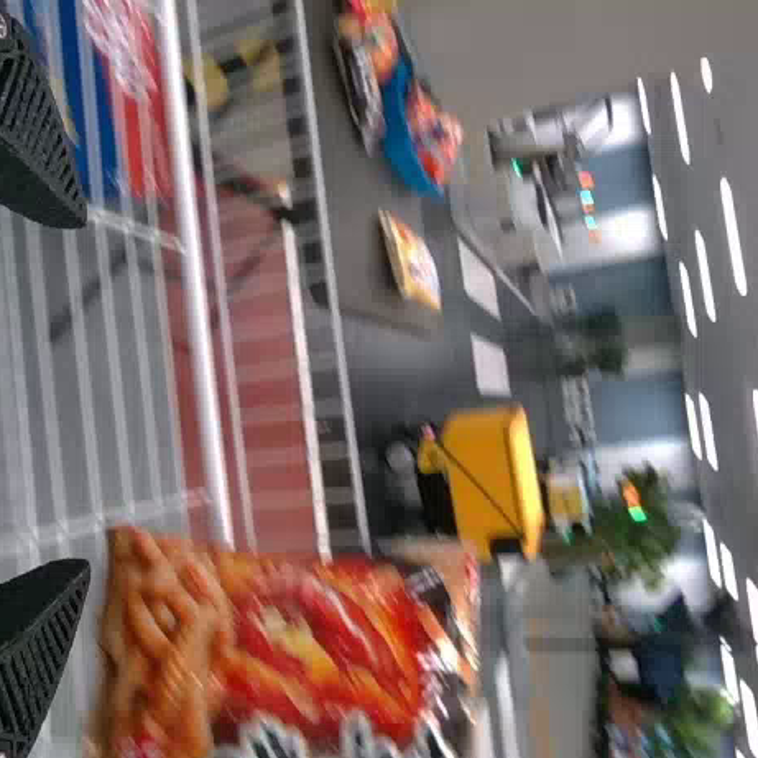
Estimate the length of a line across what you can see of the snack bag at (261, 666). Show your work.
Physical size ≈ 18.2 cm
Endpoints: (106, 657), (475, 679)
Apparent size = √((475 − 106)² + (679 − 657)²) = 370 px
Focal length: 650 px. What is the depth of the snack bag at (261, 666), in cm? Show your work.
Distance from the camera = focal length × physical size ÷ apparent size = 650 × 18.2 ÷ 370 = 32.0 cm
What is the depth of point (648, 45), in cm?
182.4
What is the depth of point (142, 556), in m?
0.32
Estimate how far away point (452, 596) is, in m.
0.34
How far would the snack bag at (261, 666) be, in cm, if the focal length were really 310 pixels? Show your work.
Distance from the camera = focal length × physical size ÷ apparent size = 310 × 18.2 ÷ 370 = 15.2 cm
